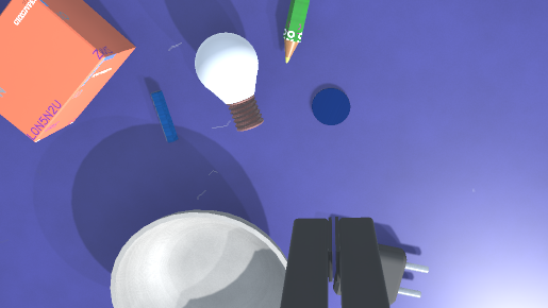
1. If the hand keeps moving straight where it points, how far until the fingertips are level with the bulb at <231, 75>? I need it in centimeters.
The forward offset of the bulb at <231, 75> from the gripper's fingertips along the gripper's axis is 12.1 cm.
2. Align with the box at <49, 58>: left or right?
To grasp the box at <49, 58>, the jaws have to slide left.
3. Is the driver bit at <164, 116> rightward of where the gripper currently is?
No.
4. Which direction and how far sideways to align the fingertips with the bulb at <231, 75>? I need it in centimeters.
Measured left/right from the fingertips, the bulb at <231, 75> sits 5.3 cm left.
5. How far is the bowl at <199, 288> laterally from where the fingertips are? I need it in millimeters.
The lateral offset of the bowl at <199, 288> from the gripper fingertips is 89 mm left.
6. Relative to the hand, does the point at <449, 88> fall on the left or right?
In the photo, the point at <449, 88> is found to the right of the gripper.
